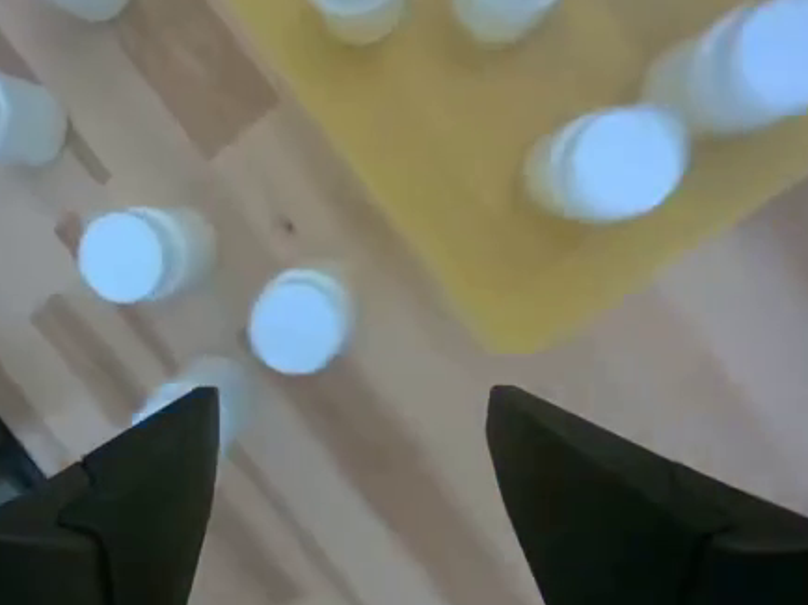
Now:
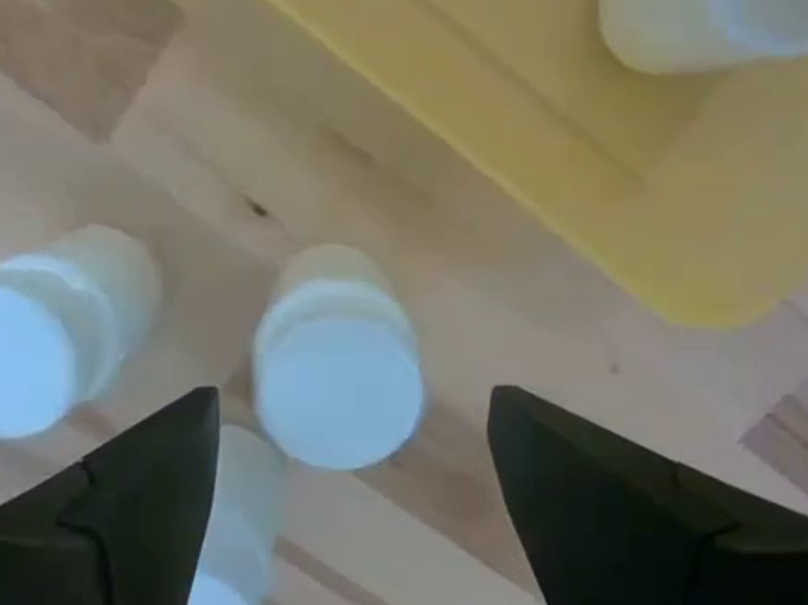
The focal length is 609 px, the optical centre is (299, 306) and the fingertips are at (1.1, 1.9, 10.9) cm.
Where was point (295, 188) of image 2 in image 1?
[315, 220]
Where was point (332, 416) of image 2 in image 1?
[287, 339]
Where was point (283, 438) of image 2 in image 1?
[257, 346]
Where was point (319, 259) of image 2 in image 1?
[314, 263]
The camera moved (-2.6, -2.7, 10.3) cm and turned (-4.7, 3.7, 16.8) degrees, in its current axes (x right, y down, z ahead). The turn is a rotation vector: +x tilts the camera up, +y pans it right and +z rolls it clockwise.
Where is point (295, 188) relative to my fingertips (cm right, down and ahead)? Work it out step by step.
Same point in image 1: (315, 220)
Lens distortion: small
With the camera's turn undone = (315, 220) rotated by (4.7, -3.7, -16.8) degrees = (243, 174)
Parallax in x = 243 - 295 = -52 px
Pixels from centre = 243 - 299 = -56 px
Depth = (focal length × move right - pixels from centre × move ahead) / parallax = (609 × (-2.6) - (-56) × 10.3) / (-52) = (-1583.4 - (-576.8)) / (-52) = -1006.6 / (-52) = 19.4 cm
Right of the camera = (x - centre x) × depth / focal length = (295 - 299) × 19.4 / 609 = -0.1 cm
Down from the camera = (y - centre y) × depth / focal length = (188 - 306) × 19.4 / 609 = -3.8 cm
From the fingertips = (right, down, depth) - fingertips = (-0.1, -3.8, 19.4) - (1.1, 1.9, 10.9) = (-1.2, -5.7, 8.5) cm
Is that point where the fingertips would close? no
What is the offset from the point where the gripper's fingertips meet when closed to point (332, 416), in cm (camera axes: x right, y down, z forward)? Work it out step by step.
Same point in image 1: (287, 339)
Lens distortion: small
With the camera's turn undone = (287, 339) rotated by (4.7, -3.7, -16.8) degrees = (251, 298)
Parallax in y = 298 - 416 = -118 px
Pixels from centre = 298 - 306 = -8 px
Depth = (focal length × move down - pixels from centre × move ahead) / parallax = (609 × (-2.7) - (-8) × 10.3) / (-118) = (-1644.3 - (-82.4)) / (-118) = -1561.9 / (-118) = 13.2 cm
Right of the camera = (x - centre x) × depth / focal length = (332 - 299) × 13.2 / 609 = 0.7 cm
Down from the camera = (y - centre y) × depth / focal length = (416 - 306) × 13.2 / 609 = 2.4 cm
From the fingertips = (right, down, depth) - fingertips = (0.7, 2.4, 13.2) - (1.1, 1.9, 10.9) = (-0.4, 0.5, 2.3) cm
Is that point where the fingertips would close? no
